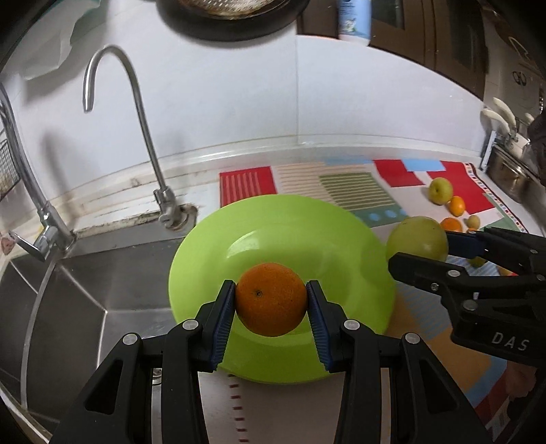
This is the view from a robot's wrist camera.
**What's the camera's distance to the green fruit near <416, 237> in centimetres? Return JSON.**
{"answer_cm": 11.2}

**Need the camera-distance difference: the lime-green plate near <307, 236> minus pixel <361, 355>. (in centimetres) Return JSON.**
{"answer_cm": 18.2}

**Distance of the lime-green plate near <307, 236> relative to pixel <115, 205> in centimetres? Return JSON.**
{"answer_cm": 37.1}

